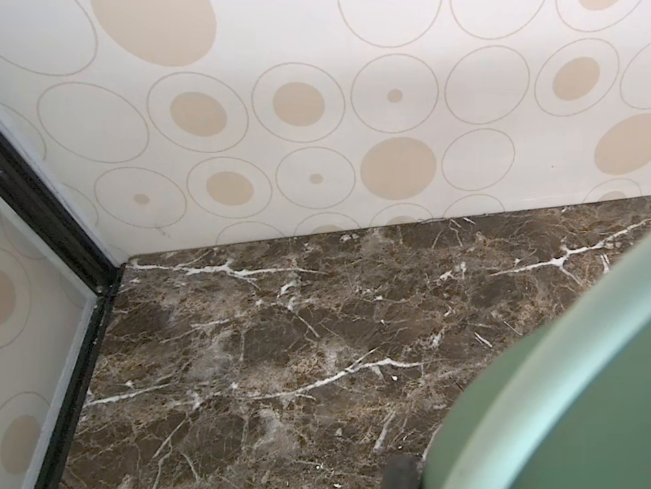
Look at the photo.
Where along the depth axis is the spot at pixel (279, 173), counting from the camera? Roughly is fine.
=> Approximately 625mm
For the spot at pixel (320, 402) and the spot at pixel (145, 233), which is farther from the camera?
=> The spot at pixel (145, 233)
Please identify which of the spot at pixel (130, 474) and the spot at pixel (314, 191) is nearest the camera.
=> The spot at pixel (130, 474)
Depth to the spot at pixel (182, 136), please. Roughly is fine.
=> Approximately 584mm
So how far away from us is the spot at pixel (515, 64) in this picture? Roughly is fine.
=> Approximately 491mm
